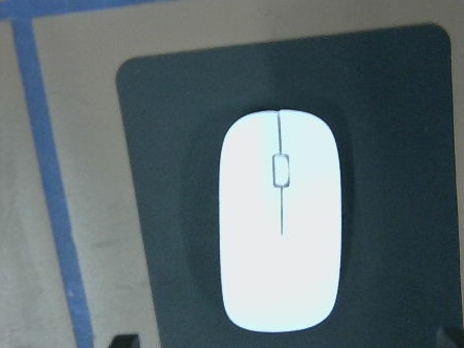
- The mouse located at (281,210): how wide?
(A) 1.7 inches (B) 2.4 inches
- (B) 2.4 inches
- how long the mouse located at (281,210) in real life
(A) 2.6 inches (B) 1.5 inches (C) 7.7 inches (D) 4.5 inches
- (D) 4.5 inches
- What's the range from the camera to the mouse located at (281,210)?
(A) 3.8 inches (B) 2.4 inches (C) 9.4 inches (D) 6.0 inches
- (C) 9.4 inches
